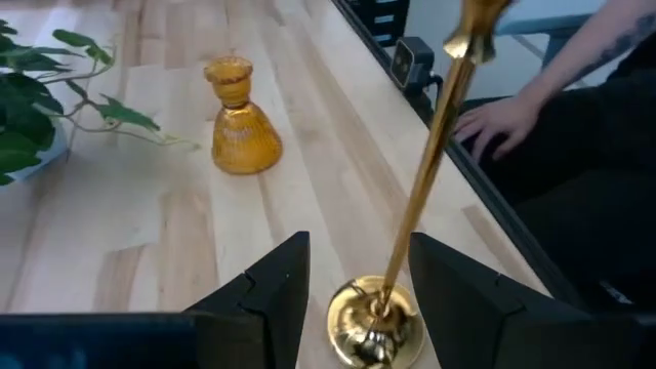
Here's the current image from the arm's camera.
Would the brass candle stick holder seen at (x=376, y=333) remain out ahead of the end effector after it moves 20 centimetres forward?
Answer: No.
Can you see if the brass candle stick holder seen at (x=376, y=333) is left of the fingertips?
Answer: No.
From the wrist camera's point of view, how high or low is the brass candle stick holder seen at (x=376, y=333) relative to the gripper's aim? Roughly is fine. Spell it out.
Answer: Down by eleven centimetres.
